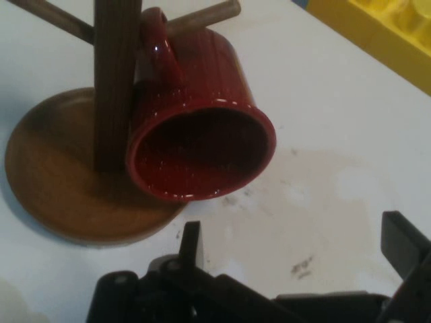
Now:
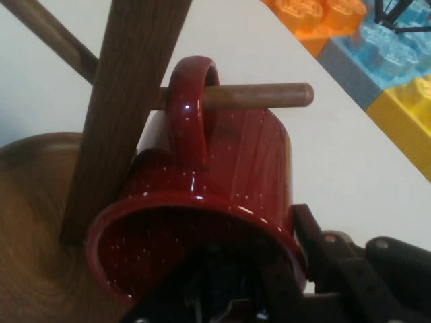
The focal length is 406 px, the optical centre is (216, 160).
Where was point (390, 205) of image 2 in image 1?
[336, 80]
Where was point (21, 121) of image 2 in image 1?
[25, 95]
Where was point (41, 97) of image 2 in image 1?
[32, 71]
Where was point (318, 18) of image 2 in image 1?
out of view
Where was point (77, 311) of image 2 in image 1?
[126, 211]
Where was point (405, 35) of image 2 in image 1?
out of view
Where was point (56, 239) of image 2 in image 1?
[92, 170]
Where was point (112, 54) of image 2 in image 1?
[103, 18]
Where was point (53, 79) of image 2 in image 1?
[35, 54]
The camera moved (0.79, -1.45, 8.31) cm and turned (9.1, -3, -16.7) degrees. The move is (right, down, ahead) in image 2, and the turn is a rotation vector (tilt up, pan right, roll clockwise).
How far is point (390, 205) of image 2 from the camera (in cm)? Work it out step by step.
Match in image 1: (336, 80)
Lens distortion: small
Without the rotation = (336, 80) rotated by (-9.1, 3, 16.7) degrees = (367, 185)
Parallax in x = 367 - 390 = -23 px
Pixels from centre = 367 - 216 = 151 px
Depth = (focal length * move right - pixels from centre * move ahead) / parallax = (406 * 0.79 - 151 * 8.31) / (-23) = (320.74 - 1254.81) / (-23) = -934.07 / (-23) = 40.6 cm
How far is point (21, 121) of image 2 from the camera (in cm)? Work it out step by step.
Match in image 1: (25, 95)
Lens distortion: small
Without the rotation = (25, 95) rotated by (-9.1, 3, 16.7) degrees = (70, 113)
Parallax in x = 70 - 21 = 49 px
Pixels from centre = 70 - 216 = -146 px
Depth = (focal length * move right - pixels from centre * move ahead) / parallax = (406 * 0.79 - (-146) * 8.31) / 49 = (320.74 - (-1213.26)) / 49 = 1534 / 49 = 31.3 cm
